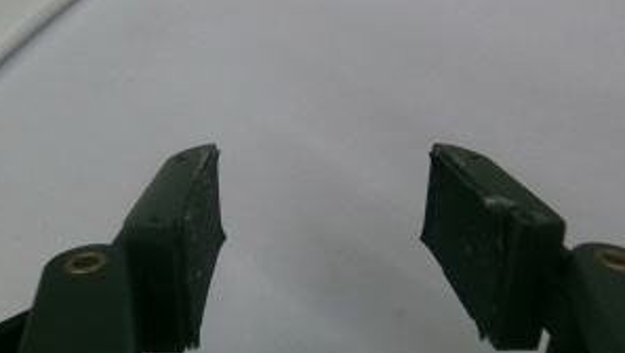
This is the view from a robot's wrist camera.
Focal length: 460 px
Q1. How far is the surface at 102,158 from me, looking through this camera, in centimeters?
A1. 16.6 centimeters

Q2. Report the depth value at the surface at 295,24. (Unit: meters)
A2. 0.188 meters

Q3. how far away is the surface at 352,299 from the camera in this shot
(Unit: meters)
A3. 0.142 meters

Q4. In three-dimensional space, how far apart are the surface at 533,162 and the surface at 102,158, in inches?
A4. 6.0 inches

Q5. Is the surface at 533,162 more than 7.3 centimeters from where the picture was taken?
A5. yep

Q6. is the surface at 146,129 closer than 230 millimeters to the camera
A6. yep

